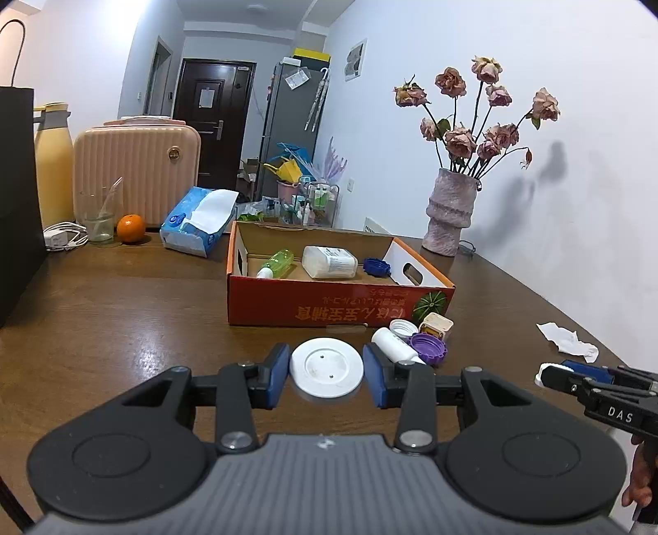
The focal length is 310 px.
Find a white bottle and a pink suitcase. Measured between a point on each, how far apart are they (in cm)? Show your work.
White bottle: at (329, 262), depth ≈ 52.9 cm
Pink suitcase: at (136, 173), depth ≈ 54.0 cm
Offset in the image plane ≈ 45.6 cm
Depth offset = 54.0 - 52.9 = 1.1 cm
Total distance = √(offset in the image plane² + depth offset²) = √(45.6² + 1.1²) = 45.6 cm
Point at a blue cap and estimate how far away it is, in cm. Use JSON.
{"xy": [376, 266], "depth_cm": 61.5}
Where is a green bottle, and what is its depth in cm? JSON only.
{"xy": [276, 264], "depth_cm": 50.5}
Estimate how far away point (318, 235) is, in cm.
59.1
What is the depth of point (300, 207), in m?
2.456
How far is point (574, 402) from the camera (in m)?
0.317
